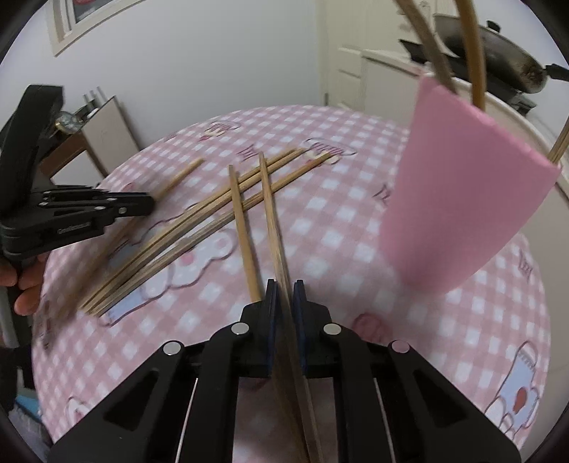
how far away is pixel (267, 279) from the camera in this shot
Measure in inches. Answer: The camera is 5.2 inches from pixel (267, 279).
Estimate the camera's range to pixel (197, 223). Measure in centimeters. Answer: It's 16.4 centimeters away.
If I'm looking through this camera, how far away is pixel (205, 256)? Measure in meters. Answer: Around 0.146 meters.
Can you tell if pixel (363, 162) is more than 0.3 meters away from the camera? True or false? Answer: False.
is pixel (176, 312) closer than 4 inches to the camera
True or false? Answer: False.
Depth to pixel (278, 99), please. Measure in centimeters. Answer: Close to 137.2 centimeters.
